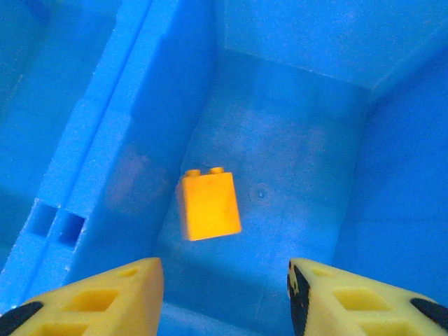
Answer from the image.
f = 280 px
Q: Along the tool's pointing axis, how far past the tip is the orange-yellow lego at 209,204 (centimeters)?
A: 7.7 cm
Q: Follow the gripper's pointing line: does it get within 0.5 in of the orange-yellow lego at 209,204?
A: no
